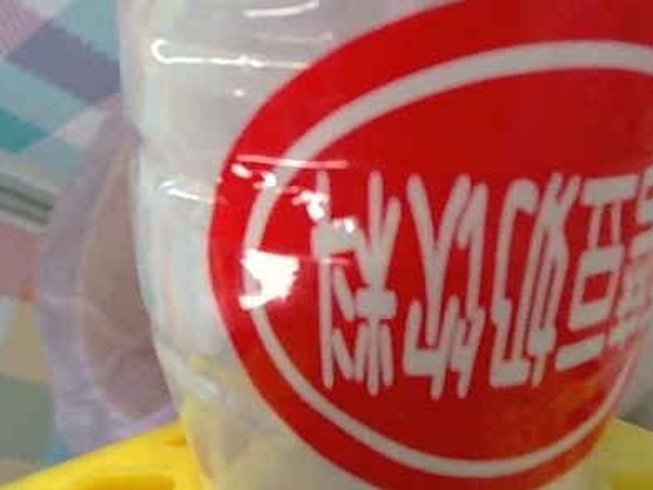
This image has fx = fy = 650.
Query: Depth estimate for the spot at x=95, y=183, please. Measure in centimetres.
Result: 41.1 cm
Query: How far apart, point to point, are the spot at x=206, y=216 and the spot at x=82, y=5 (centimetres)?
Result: 51.6 cm
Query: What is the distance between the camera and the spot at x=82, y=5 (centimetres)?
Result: 50.6 cm
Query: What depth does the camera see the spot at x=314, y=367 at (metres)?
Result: 0.055 m
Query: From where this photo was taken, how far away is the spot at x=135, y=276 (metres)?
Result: 0.406 m
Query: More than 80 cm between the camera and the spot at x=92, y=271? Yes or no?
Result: No
